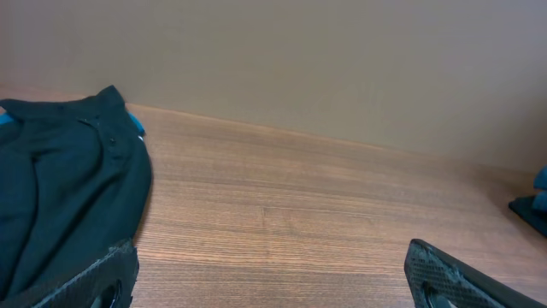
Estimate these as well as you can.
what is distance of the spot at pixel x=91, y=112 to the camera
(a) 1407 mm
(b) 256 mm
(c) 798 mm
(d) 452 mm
d
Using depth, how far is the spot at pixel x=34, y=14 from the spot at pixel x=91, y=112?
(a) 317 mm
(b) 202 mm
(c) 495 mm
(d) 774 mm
b
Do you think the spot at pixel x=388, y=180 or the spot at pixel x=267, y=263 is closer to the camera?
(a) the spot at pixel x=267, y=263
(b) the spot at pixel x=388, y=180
a
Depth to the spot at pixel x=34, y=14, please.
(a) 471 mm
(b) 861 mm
a
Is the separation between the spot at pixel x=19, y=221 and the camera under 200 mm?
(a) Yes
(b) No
b
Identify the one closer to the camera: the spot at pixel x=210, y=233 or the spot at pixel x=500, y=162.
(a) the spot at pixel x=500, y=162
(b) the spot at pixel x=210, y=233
b
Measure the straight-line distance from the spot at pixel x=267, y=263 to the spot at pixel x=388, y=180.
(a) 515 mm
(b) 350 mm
b
